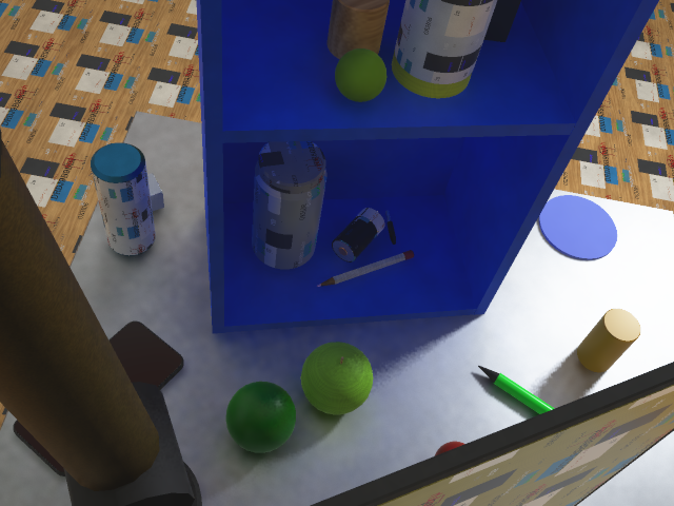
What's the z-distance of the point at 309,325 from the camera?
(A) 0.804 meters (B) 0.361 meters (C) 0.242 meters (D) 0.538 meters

A

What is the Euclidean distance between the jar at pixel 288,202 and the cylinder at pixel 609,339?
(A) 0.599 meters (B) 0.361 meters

B

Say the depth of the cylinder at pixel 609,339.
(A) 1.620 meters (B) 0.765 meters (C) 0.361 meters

B

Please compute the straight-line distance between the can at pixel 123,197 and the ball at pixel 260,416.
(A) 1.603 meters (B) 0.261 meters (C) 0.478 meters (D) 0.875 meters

B

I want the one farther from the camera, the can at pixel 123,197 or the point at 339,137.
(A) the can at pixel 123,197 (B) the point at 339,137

A

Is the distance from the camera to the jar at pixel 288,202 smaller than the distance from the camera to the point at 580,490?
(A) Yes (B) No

B

